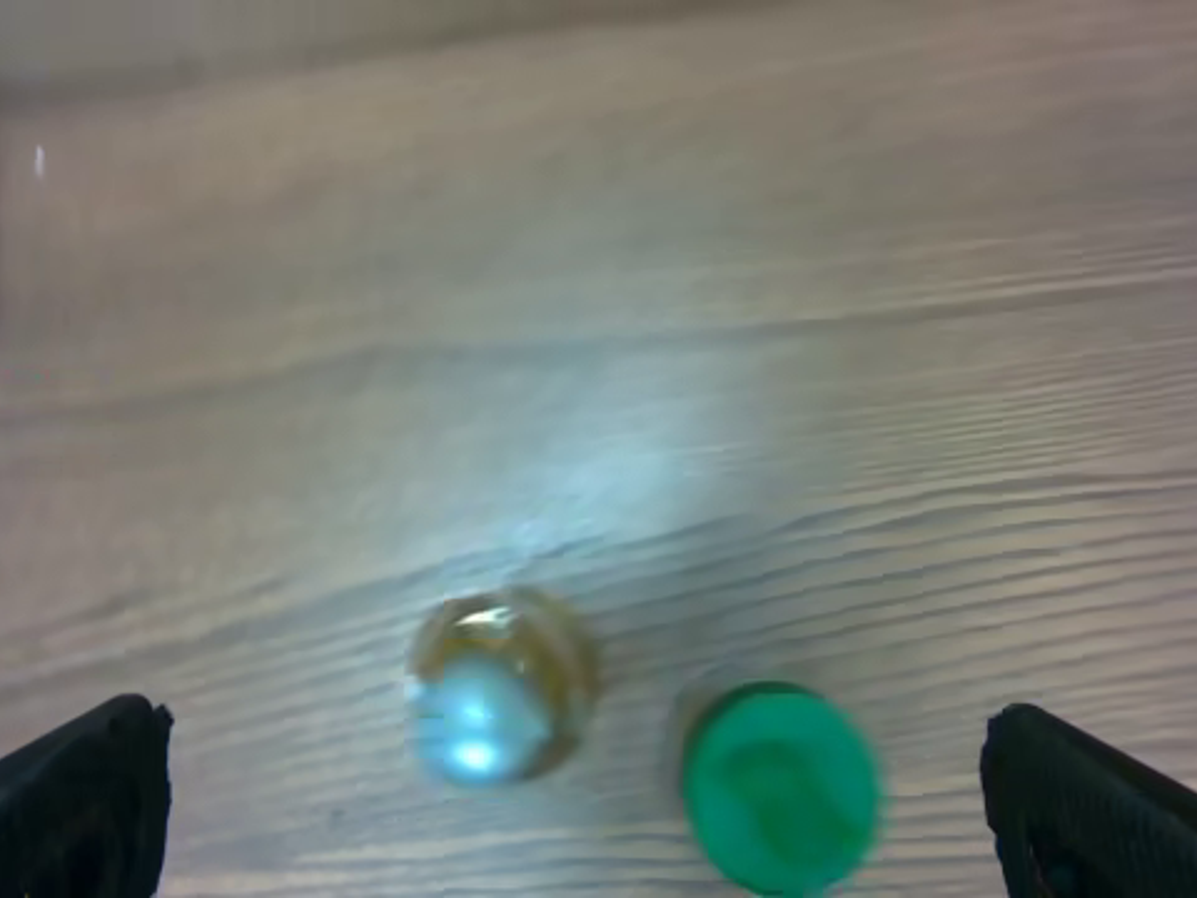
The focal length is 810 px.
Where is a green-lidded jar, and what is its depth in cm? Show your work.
Location: (779, 772)
Edge pixels: (678, 782), (880, 791)
Size in pixels = √((880 − 678)² + (791 − 782)²) = 202 px
Real size ≈ 6.6 cm
Depth = focal length × real size / size in pixels = 810 × 6.6 / 202 = 26.5 cm
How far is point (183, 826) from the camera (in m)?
0.35
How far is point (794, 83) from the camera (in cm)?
40.0
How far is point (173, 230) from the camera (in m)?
0.39
